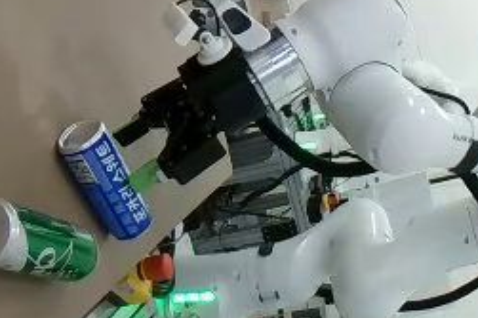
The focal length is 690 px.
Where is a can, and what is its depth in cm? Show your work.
Pixel: (107, 178)
Edge pixels: (80, 193), (128, 170)
Size in the image = sqrt((128 - 80)**2 + (193 - 170)**2) = 53 px
True size ~ 5.7 cm
Distance = focal length * true size / size in the image = 690 * 5.7 / 53 = 74.2 cm
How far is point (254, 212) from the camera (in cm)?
355.9
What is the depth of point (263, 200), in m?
3.506
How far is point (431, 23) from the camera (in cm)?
453.2
